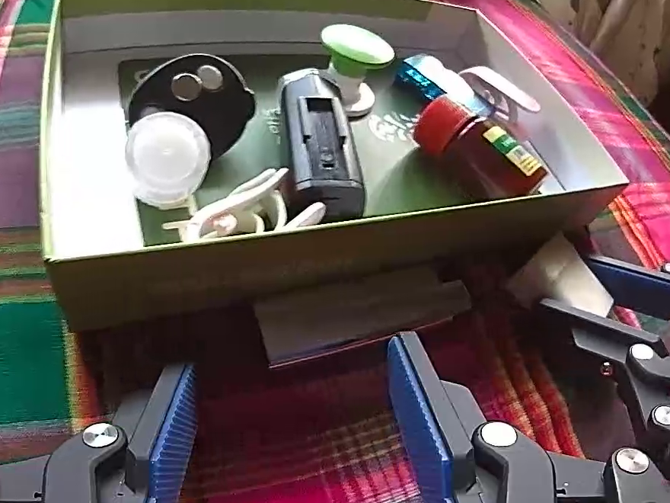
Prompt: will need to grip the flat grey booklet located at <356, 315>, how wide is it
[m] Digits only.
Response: 0.021

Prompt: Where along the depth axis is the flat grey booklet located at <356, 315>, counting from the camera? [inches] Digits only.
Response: 5.5

